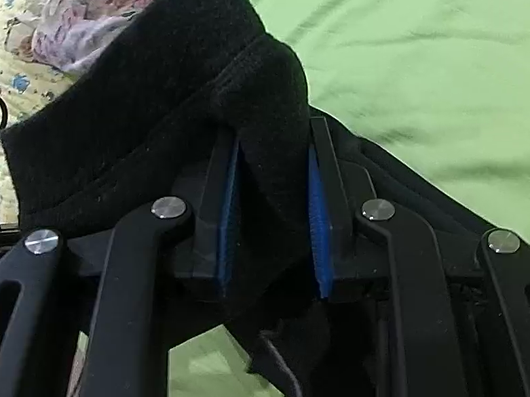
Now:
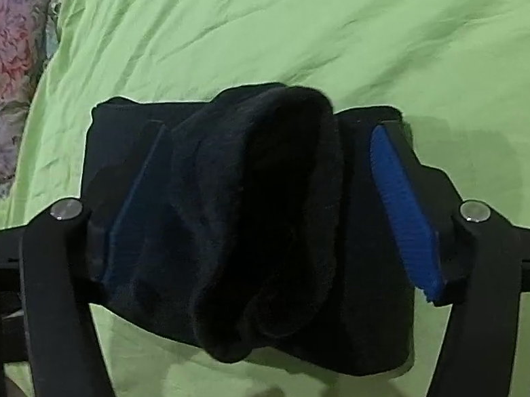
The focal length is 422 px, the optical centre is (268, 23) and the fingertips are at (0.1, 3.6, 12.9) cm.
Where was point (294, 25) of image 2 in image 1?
out of view
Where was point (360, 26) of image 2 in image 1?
out of view
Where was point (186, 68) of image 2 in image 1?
[378, 76]
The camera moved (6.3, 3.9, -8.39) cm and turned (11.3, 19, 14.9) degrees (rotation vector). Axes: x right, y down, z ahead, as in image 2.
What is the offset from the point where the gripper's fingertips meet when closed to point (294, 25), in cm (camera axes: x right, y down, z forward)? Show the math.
Same point in image 1: out of view, so can't triangulate
Depth by eye ≈ 28.0 cm
Right of the camera = (x - centre x) × depth / focal length = (294 - 268) × 28.0 / 422 = 1.7 cm
Down from the camera = (y - centre y) × depth / focal length = (25 - 23) × 28.0 / 422 = 0.1 cm
Offset = (right, down, depth) - fingertips = (1.7, 0.1, 28.0) - (0.1, 3.6, 12.9) = (1.6, -3.5, 15.1) cm
If I closed now, would that point be between the fingertips? no
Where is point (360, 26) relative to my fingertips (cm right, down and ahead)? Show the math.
Same point in image 1: out of view, so can't triangulate
Depth by eye ≈ 24.1 cm
Right of the camera = (x - centre x) × depth / focal length = (360 - 268) × 24.1 / 422 = 5.3 cm
Down from the camera = (y - centre y) × depth / focal length = (26 - 23) × 24.1 / 422 = 0.2 cm
Offset = (right, down, depth) - fingertips = (5.3, 0.2, 24.1) - (0.1, 3.6, 12.9) = (5.2, -3.4, 11.2) cm
If I closed now, would that point be between the fingertips? no
